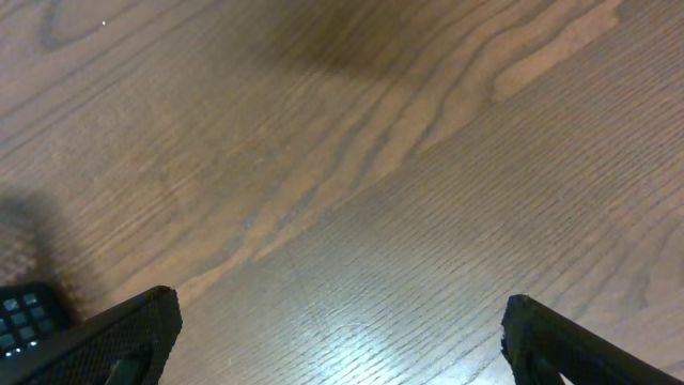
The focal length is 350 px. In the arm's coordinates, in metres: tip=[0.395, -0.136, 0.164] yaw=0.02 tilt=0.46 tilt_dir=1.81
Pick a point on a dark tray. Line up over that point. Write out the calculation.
Dark tray: pixel (21, 314)
Going straight down, the gripper lands at: (364, 241)
Error right in the image ≈ -0.258 m
Error up in the image ≈ -0.056 m
Image right, in the arm's axes = (cos(yaw), sin(yaw)) = (cos(0.02), sin(0.02)) = (1.000, 0.020)
Image up, in the arm's axes = (-sin(yaw), cos(yaw)) = (-0.020, 1.000)
Move = error right · image right + error up · image up = -0.258 · (1.000, 0.020) + (-0.056) · (-0.020, 1.000) = (-0.257, -0.061) m
Goal = tip + move = (0.395, -0.136) + (-0.257, -0.061) = (0.138, -0.197) m
Distance to move = √((-0.257)² + (-0.061)²) = 0.264 m
Lined up to begin with (within 0.02 m)? 0.264 ≥ 0.02, so no
